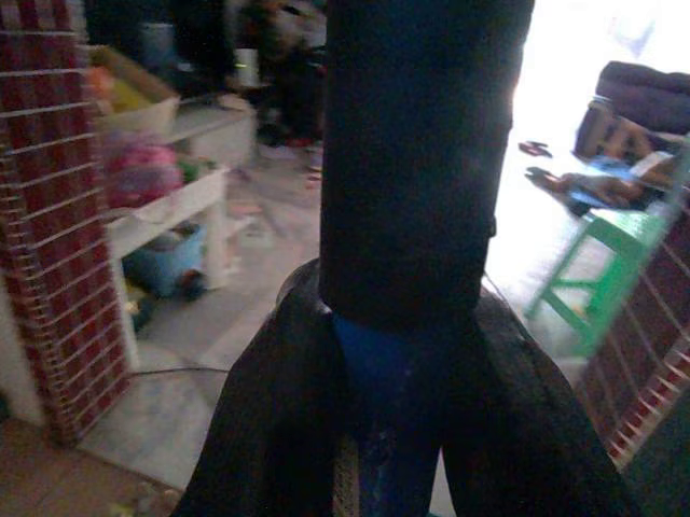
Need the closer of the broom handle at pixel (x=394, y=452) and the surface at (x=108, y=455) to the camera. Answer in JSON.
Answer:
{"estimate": "broom handle at pixel (x=394, y=452)"}
